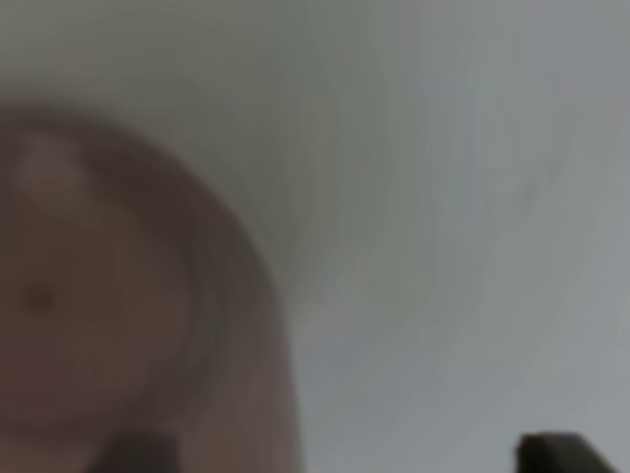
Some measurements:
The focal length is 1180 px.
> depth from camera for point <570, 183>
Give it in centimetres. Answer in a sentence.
Along the camera's viewing axis, point <570, 183> is 15.2cm out.
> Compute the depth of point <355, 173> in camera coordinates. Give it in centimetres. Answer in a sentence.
In this image, the depth of point <355, 173> is roughly 15.2cm.
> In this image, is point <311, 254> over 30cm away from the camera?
Nope
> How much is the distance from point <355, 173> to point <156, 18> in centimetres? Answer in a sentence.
The distance from point <355, 173> to point <156, 18> is 3.3cm.
